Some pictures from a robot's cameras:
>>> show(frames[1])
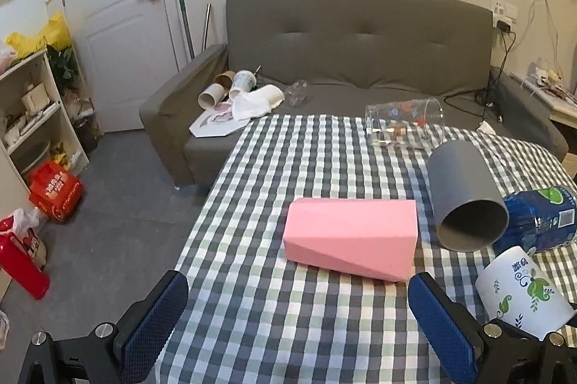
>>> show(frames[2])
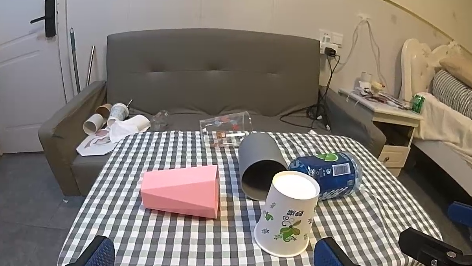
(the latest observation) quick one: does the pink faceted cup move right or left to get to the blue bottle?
right

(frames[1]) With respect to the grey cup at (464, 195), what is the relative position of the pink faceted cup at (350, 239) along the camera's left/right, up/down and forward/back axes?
10.0 centimetres to the left; 3.1 centimetres down; 0.9 centimetres back

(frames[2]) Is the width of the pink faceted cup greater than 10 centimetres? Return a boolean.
false

